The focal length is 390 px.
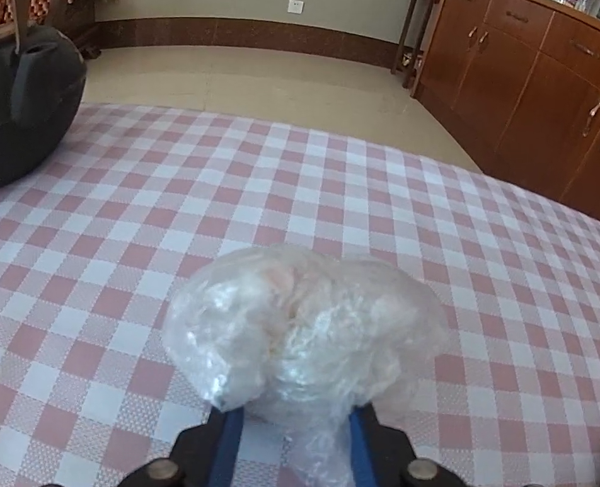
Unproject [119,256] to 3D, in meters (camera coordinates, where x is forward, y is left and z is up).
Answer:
(0.165, 0.084, -0.004)

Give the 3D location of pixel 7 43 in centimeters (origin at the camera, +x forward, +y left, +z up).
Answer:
(14.3, 15.4, 11.7)

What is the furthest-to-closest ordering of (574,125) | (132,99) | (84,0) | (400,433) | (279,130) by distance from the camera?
1. (84,0)
2. (132,99)
3. (574,125)
4. (279,130)
5. (400,433)

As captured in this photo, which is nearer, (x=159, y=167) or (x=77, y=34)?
(x=159, y=167)

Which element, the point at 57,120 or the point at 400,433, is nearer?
the point at 400,433

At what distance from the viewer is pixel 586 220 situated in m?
0.290

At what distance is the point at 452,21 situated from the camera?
1.516 m

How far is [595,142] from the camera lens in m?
0.841

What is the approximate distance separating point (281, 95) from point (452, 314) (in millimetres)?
1596

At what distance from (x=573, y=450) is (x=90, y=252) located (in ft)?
0.803

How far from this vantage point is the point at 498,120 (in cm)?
127.8

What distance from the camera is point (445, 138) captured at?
1581mm

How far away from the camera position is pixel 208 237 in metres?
0.184

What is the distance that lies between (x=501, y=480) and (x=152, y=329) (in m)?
0.149

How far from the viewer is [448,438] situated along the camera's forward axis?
12.3 centimetres

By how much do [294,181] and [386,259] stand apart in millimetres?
77

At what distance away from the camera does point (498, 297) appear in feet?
0.612

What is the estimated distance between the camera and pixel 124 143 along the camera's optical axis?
0.242 metres

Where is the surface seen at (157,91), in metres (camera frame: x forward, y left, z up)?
(1.483, 0.597, 0.668)

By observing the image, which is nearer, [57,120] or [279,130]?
[57,120]

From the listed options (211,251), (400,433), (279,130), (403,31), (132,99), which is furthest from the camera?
(403,31)

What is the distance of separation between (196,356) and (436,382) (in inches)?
3.86

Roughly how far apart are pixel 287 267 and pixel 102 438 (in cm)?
8.4
